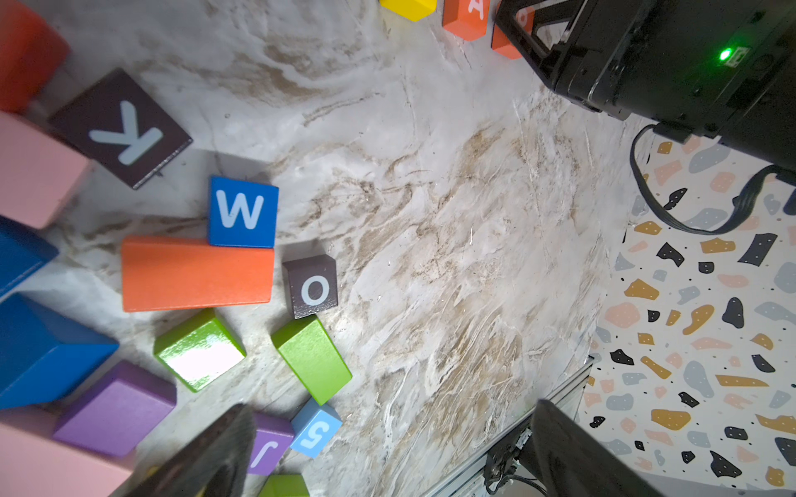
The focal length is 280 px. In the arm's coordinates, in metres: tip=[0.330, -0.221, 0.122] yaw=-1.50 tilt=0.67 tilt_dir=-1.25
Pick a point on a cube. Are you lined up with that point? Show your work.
Cube: pixel (302, 342)
Spot straight below the gripper: (297, 309)
Error right in the image ≈ 0.001 m
Error up in the image ≈ -0.022 m
Image right, in the arm's axes = (cos(yaw), sin(yaw)) = (cos(-1.50), sin(-1.50)) = (0.071, -0.997)
Image up, in the arm's axes = (-sin(yaw), cos(yaw)) = (0.997, 0.071)
Move = error right · image right + error up · image up = 0.001 · (0.071, -0.997) + (-0.022) · (0.997, 0.071) = (-0.022, -0.003) m
Goal = tip + move = (0.330, -0.221) + (-0.022, -0.003) = (0.308, -0.224) m
Length of the move = √((-0.022)² + (-0.003)²) = 0.022 m
Lined up (within 0.02 m)? 0.022 ≥ 0.02, so no
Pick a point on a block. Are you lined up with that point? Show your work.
Block: pixel (178, 273)
Spot straight below the gripper: (297, 309)
Error right in the image ≈ -0.050 m
Error up in the image ≈ 0.034 m
Image right, in the arm's axes = (cos(yaw), sin(yaw)) = (cos(-1.50), sin(-1.50)) = (0.071, -0.997)
Image up, in the arm's axes = (-sin(yaw), cos(yaw)) = (0.997, 0.071)
Move = error right · image right + error up · image up = -0.050 · (0.071, -0.997) + 0.034 · (0.997, 0.071) = (0.030, 0.052) m
Goal = tip + move = (0.330, -0.221) + (0.030, 0.052) = (0.360, -0.169) m
Length of the move = √(0.030² + 0.052²) = 0.060 m
Lined up (within 0.02 m)? 0.060 ≥ 0.02, so no
